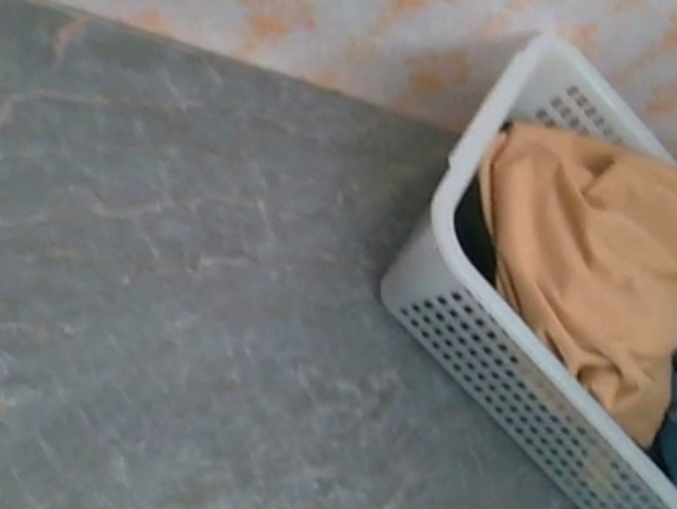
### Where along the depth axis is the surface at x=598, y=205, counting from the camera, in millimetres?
536 mm

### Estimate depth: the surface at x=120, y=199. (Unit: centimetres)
44.1 cm

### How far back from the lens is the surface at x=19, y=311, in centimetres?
38.0 cm

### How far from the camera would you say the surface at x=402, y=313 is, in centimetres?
51.5 cm

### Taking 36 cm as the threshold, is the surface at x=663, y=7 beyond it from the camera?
Yes

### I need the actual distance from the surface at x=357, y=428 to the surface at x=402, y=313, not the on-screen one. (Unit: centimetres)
8.1 cm

